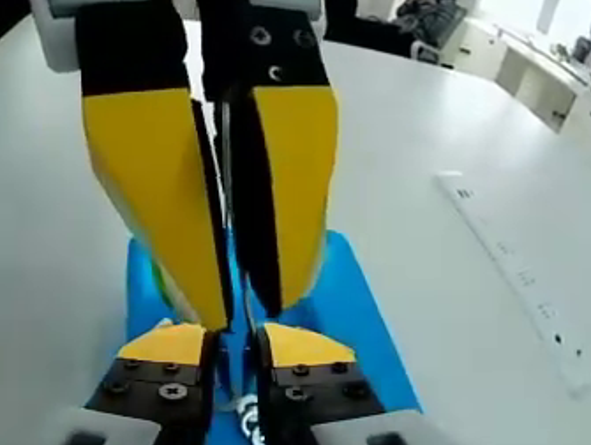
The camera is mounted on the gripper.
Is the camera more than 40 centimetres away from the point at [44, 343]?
no
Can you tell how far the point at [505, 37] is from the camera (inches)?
roughly 96.2 inches
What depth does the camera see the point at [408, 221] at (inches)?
roughly 13.3 inches
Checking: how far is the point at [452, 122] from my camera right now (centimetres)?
roughly 56.4 centimetres
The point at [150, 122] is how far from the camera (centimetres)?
roughly 6.2 centimetres
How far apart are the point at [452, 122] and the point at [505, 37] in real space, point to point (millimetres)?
roughly 2723 millimetres
